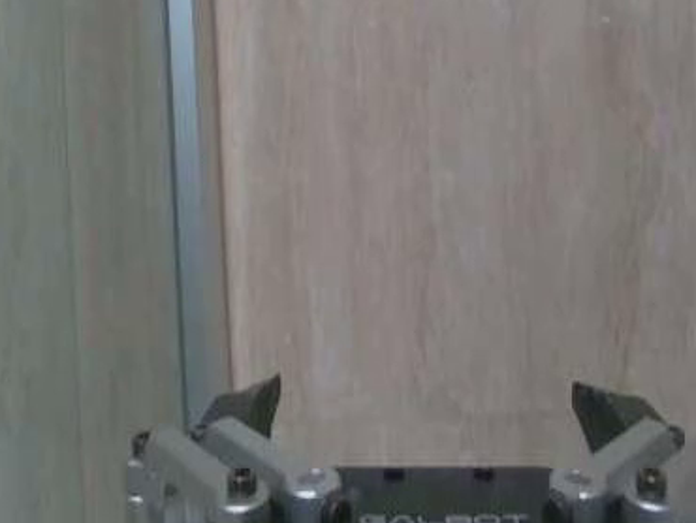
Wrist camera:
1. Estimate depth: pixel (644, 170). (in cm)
~46.6 cm
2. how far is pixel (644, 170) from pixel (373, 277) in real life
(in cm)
~23.2 cm
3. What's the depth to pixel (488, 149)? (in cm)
~49.2 cm
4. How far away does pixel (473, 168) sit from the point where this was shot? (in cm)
~49.4 cm
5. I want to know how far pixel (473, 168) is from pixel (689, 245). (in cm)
~18.0 cm
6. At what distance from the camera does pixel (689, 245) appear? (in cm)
~45.9 cm
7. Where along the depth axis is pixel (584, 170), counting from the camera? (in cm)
~47.6 cm
